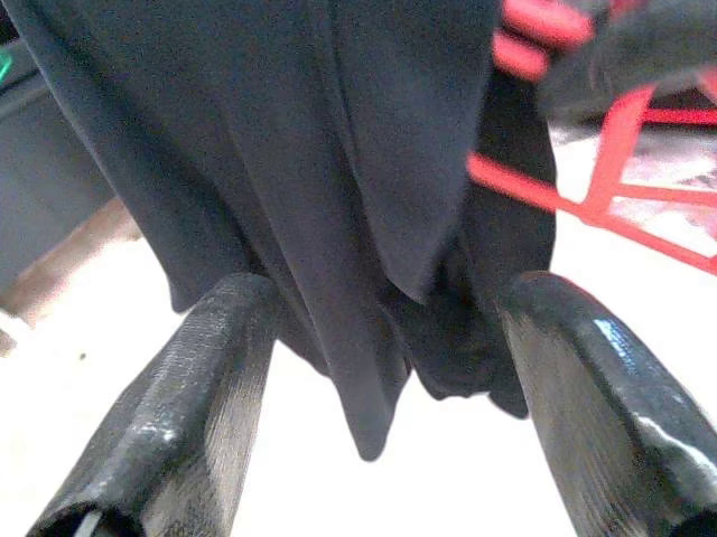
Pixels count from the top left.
> Is pixel [673, 179] at less than 200 cm from the camera?
a) Yes
b) No
a)
> Tell which is farther away: pixel [22, 492] or pixel [589, 310].
a) pixel [22, 492]
b) pixel [589, 310]
a)
> pixel [253, 378] vs pixel [694, 235], which is further away
a) pixel [694, 235]
b) pixel [253, 378]
a)
> How far back from the lens is pixel [594, 332]?
a) 6.8 cm
b) 14.1 cm
a)
> Looking at this photo, what's the depth of pixel [565, 410]?
a) 4.5 cm
b) 7.1 cm
b)
> Determine the distance from pixel [694, 235] to pixel [22, 492].
a) 154.3 cm
b) 318.7 cm
a)
